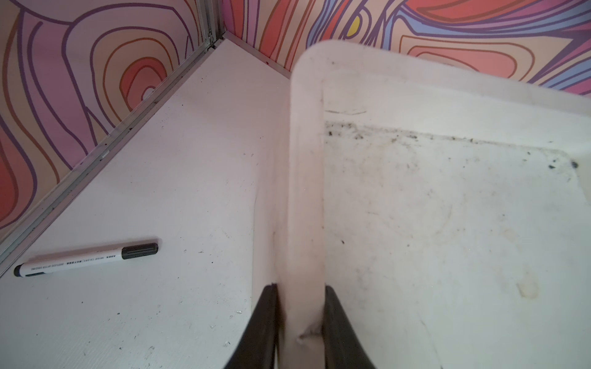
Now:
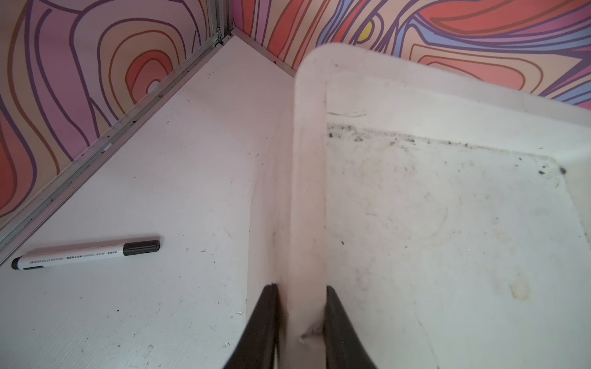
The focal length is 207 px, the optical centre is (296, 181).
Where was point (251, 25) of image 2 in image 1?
[242, 28]
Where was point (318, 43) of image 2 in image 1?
[308, 41]
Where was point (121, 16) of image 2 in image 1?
[112, 26]
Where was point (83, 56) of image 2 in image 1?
[76, 66]
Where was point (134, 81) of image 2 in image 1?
[129, 89]
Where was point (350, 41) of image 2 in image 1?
[339, 37]
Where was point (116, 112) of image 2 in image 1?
[112, 120]
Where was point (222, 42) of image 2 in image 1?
[214, 46]
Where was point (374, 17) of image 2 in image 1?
[361, 11]
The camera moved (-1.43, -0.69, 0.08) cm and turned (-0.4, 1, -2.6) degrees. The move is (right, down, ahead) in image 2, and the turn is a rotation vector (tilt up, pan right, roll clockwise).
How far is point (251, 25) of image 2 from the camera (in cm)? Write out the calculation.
Same point in image 1: (242, 28)
Lens distortion: small, but non-square pixels can throw off triangulation
Estimated depth ≈ 43.2 cm
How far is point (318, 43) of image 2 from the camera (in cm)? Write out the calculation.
Same point in image 1: (308, 41)
Lens distortion: small, but non-square pixels can throw off triangulation
Estimated depth ≈ 39.4 cm
